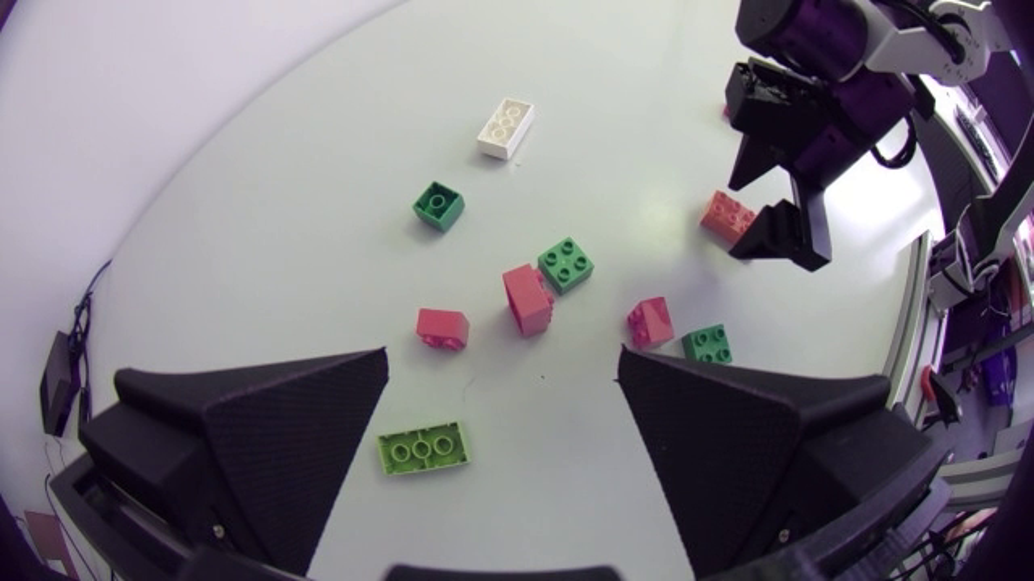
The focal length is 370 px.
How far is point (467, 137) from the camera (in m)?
0.36
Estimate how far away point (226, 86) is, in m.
0.41
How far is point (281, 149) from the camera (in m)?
0.39
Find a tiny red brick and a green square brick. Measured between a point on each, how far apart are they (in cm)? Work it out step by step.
Tiny red brick: at (443, 325), depth: about 25.2 cm
Green square brick: at (566, 265), depth: about 27.3 cm
Offset across the image: about 9.8 cm
Depth offset = 27.3 - 25.2 = 2.1 cm
Straight-line distance = sqrt(offset across the image^2 + depth offset^2) = sqrt(9.8^2 + 2.1^2) = 10.0 cm
